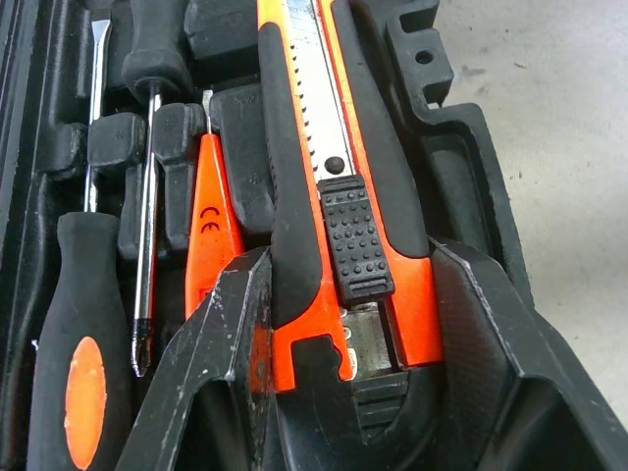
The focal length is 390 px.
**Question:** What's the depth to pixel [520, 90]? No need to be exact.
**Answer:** 13 cm

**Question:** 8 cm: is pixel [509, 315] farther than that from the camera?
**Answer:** No

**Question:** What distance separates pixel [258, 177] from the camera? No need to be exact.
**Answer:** 11 cm

